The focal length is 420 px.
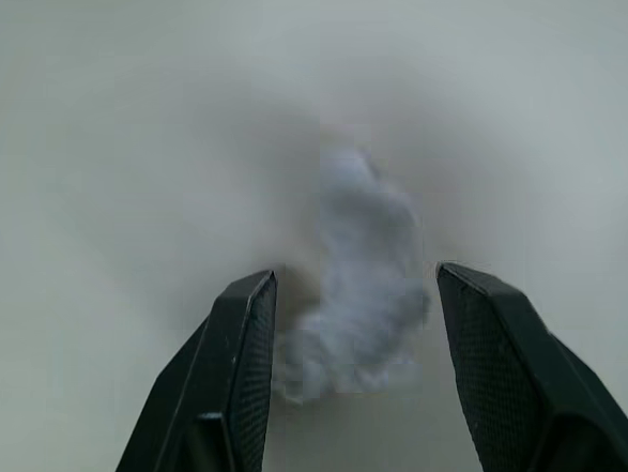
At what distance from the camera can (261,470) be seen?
73mm

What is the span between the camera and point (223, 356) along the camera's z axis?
0.065 metres

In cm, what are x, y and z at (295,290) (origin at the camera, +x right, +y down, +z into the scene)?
(-0.4, 1.3, 10.3)

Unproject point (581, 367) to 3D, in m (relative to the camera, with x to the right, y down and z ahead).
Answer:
(0.040, 0.020, 0.061)

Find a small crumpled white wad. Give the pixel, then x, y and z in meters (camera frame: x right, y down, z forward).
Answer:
(363, 276), at (0.012, 0.010, 0.104)

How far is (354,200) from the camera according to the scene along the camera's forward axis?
4.40 inches

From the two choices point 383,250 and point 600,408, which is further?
point 383,250

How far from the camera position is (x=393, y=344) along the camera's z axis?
96mm

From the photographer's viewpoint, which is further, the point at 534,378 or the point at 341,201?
the point at 341,201

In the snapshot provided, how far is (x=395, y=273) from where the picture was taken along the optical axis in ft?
0.340

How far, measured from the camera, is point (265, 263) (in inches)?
4.18

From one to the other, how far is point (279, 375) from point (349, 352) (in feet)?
0.054

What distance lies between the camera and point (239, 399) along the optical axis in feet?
0.206

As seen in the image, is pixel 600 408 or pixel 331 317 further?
pixel 331 317

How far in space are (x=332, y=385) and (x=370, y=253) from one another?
0.110 feet

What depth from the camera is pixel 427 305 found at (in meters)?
0.101

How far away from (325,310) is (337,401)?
21 mm

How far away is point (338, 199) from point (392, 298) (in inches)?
1.17
